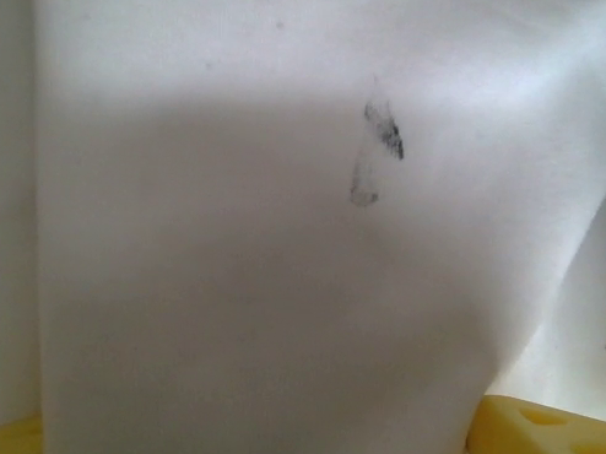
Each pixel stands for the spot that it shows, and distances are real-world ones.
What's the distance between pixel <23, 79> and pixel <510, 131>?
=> 10.1 centimeters
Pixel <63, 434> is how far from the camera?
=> 7.3 centimeters
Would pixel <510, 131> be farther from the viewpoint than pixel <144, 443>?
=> yes
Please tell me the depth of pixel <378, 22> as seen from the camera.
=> 9.8 centimeters
